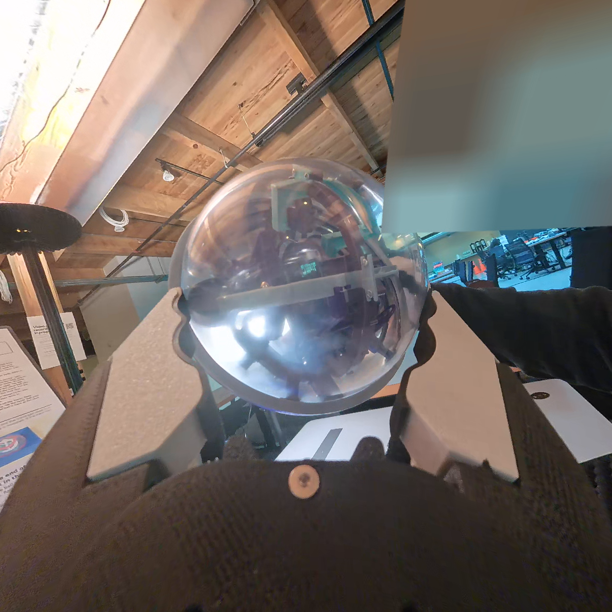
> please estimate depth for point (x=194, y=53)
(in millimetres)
1221
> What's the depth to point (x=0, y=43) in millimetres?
1104
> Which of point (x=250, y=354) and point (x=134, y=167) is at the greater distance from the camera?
point (x=134, y=167)
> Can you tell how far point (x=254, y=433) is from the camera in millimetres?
3022
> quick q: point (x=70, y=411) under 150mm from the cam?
Yes
